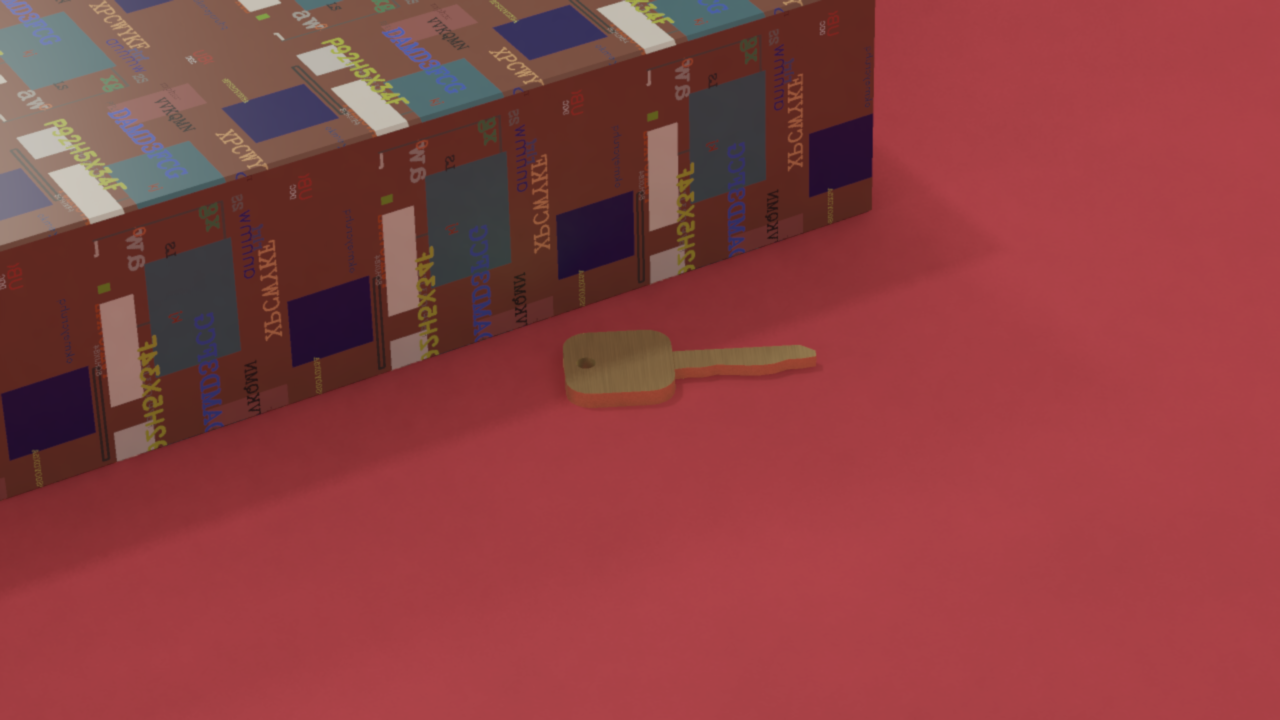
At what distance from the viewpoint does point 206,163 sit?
0.79 meters

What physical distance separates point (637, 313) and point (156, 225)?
0.377 feet

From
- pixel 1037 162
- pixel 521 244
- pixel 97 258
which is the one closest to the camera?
pixel 97 258

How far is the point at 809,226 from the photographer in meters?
0.87

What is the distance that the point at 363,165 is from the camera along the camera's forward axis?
0.80m

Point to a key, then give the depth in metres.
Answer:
(657, 367), 0.823 metres

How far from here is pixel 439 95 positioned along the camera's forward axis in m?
0.81

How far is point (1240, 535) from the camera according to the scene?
778 millimetres

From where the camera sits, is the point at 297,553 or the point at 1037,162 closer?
the point at 297,553

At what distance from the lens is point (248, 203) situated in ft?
2.59

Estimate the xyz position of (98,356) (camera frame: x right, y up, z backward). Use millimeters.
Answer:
(-106, 1, -789)

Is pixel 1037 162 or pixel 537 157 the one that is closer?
pixel 537 157

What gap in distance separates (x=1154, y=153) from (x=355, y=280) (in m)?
0.19

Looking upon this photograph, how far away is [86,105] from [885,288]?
0.566 feet

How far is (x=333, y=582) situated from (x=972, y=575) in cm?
12.2

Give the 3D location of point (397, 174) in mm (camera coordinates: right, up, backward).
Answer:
(-48, 37, -805)

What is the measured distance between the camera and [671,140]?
0.84 metres

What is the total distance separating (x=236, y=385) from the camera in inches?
31.90
